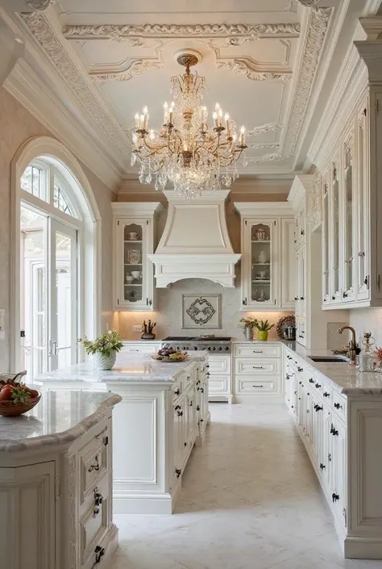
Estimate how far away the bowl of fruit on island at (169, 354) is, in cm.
409.8
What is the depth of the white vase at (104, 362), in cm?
343.0
